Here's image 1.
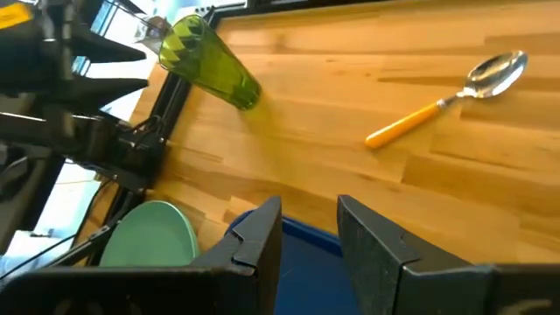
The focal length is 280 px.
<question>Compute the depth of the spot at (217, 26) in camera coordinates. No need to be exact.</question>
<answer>The camera is 65 centimetres from the spot at (217, 26).</answer>
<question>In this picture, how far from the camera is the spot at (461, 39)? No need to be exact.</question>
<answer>It's 36 centimetres away.</answer>
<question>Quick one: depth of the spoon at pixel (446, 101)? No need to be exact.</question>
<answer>I'd say 35 centimetres.</answer>
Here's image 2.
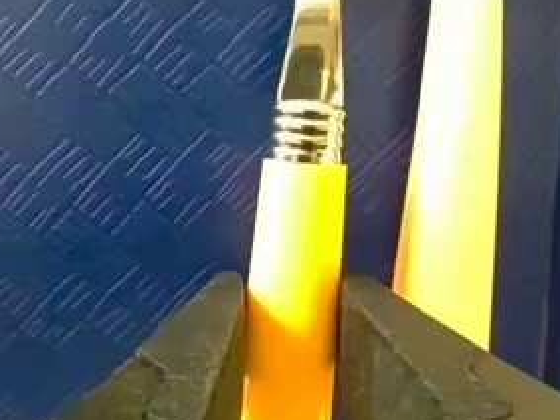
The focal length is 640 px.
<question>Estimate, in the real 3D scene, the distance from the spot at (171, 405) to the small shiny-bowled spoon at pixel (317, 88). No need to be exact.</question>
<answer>Around 6 centimetres.</answer>
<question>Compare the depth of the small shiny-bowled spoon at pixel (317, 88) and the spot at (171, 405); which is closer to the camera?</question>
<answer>Closer: the spot at (171, 405)</answer>
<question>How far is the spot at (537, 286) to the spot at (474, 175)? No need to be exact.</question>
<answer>Around 4 centimetres.</answer>
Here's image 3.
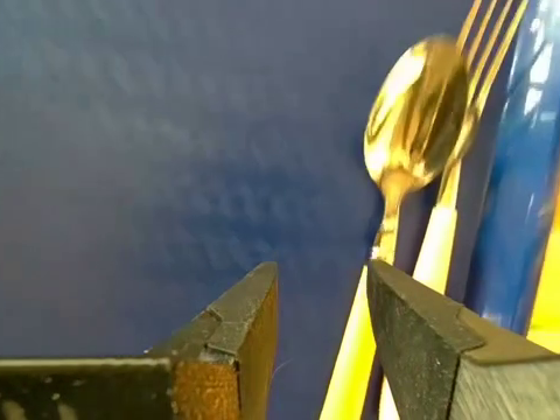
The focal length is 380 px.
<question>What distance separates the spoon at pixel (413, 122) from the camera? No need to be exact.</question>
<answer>Depth: 16 centimetres.</answer>
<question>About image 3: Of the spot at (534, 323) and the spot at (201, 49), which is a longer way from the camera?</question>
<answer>The more distant is the spot at (534, 323).</answer>
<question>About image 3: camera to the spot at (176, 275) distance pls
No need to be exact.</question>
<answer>16 centimetres or so.</answer>
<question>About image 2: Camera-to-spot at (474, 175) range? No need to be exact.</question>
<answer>About 11 centimetres from the camera.</answer>
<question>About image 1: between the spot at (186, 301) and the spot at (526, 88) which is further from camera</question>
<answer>Looks like the spot at (526, 88).</answer>
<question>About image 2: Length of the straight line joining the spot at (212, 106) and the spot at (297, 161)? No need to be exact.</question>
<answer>Roughly 2 centimetres in a straight line.</answer>
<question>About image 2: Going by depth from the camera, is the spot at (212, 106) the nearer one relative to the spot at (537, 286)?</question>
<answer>Yes</answer>
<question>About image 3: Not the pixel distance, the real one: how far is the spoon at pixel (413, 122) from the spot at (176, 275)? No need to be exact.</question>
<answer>Looks like 12 centimetres.</answer>
